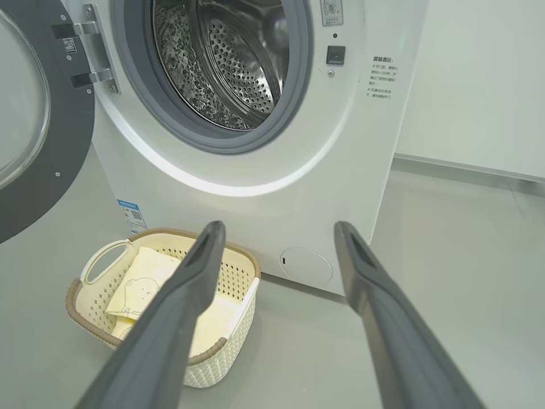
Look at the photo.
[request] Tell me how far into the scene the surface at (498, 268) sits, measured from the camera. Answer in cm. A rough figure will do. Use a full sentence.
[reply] The estimated depth of the surface at (498, 268) from the camera is 66 cm.
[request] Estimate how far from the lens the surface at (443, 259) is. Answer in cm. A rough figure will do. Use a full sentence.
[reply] The surface at (443, 259) has a depth from the camera of 69 cm.
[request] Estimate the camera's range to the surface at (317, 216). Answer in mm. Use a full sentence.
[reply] The range from the camera to the surface at (317, 216) is 478 mm.
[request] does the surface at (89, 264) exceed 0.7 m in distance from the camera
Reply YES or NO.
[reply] NO
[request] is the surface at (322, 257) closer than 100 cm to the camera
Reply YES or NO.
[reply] YES
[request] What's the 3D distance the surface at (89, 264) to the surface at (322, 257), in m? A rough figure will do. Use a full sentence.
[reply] From the surface at (89, 264) to the surface at (322, 257) it is 0.41 m.
